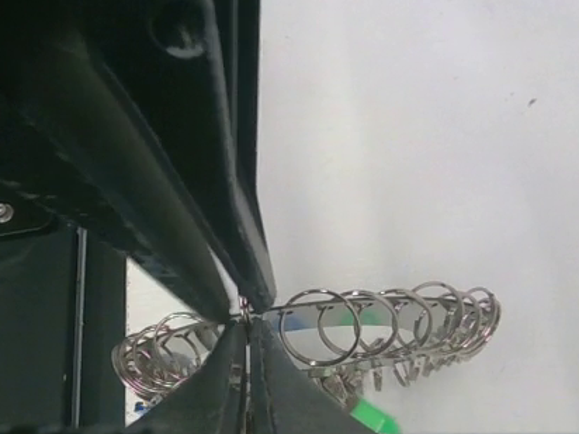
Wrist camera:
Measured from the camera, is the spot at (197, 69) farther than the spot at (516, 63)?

No

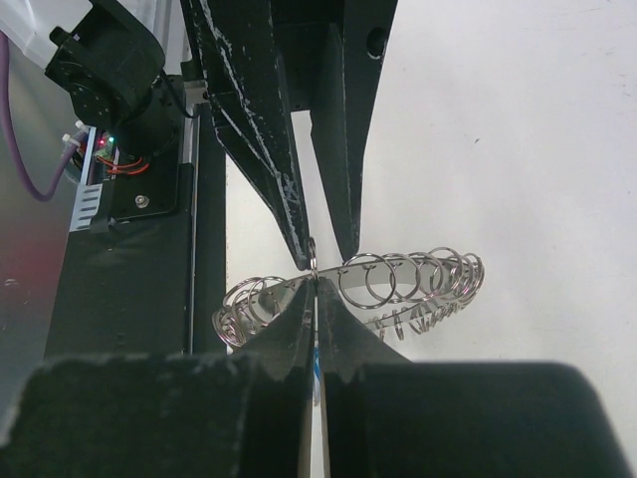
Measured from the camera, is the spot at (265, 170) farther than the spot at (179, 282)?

No

